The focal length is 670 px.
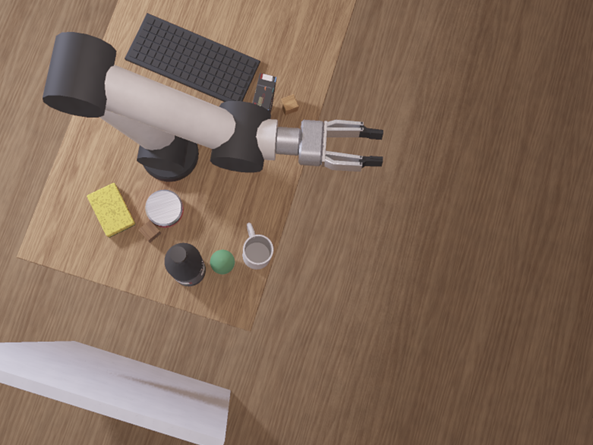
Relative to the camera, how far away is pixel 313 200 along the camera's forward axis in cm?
253.3

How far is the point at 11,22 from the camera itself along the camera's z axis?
254.7cm

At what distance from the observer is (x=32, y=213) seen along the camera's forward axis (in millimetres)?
2433

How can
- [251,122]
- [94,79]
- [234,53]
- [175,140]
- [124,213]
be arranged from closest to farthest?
[94,79] → [251,122] → [175,140] → [124,213] → [234,53]

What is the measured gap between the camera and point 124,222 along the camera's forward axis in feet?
5.01

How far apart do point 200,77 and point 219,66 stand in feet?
0.17

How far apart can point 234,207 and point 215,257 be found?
14.0 cm

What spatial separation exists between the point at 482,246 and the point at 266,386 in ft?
3.19

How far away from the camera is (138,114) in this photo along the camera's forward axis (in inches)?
46.71

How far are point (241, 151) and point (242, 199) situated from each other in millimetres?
338

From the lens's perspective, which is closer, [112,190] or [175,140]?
[175,140]

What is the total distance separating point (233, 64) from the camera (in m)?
1.62

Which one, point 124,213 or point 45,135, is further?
point 45,135

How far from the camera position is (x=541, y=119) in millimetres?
2671

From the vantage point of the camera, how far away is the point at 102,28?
2.58 meters

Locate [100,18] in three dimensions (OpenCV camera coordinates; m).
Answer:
(-0.758, -0.789, 2.581)

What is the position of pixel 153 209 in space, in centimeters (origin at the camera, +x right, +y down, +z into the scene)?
(-32.7, -3.0, 153.0)
